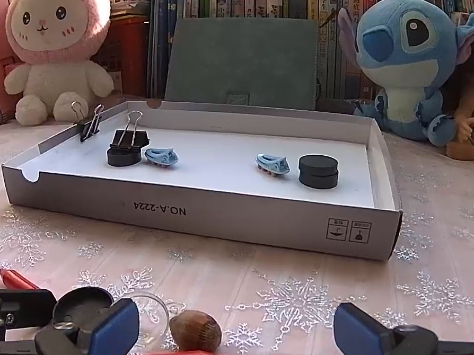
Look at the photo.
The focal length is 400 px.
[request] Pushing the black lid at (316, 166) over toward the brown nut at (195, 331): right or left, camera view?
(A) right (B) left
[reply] (B) left
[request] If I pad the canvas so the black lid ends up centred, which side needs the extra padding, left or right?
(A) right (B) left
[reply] (A) right
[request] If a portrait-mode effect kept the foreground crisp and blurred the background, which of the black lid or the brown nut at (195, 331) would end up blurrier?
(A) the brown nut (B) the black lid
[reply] (B) the black lid
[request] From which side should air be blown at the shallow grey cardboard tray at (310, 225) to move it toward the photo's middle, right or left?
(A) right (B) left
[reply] (A) right
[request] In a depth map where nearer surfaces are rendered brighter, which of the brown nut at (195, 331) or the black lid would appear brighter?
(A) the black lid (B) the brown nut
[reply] (B) the brown nut
